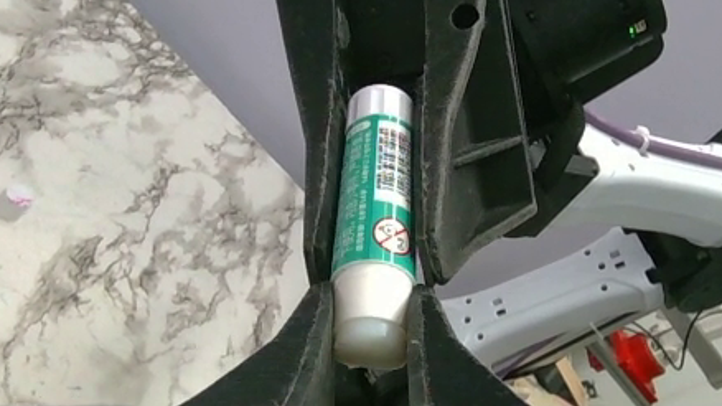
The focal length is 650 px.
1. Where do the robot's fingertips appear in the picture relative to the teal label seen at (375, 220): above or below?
below
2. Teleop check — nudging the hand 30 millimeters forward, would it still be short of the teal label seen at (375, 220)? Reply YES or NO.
NO
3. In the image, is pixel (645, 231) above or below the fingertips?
above
